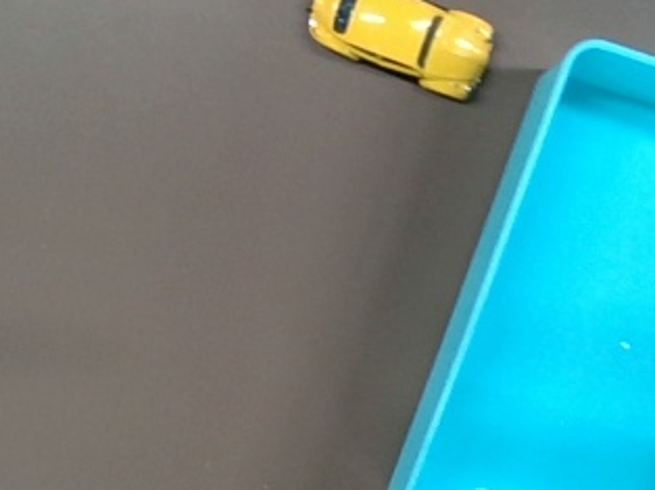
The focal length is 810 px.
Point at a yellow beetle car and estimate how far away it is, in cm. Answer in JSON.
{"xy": [370, 21], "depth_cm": 45.2}
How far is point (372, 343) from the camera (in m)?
0.523
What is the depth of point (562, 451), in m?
0.529
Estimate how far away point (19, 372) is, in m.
0.540
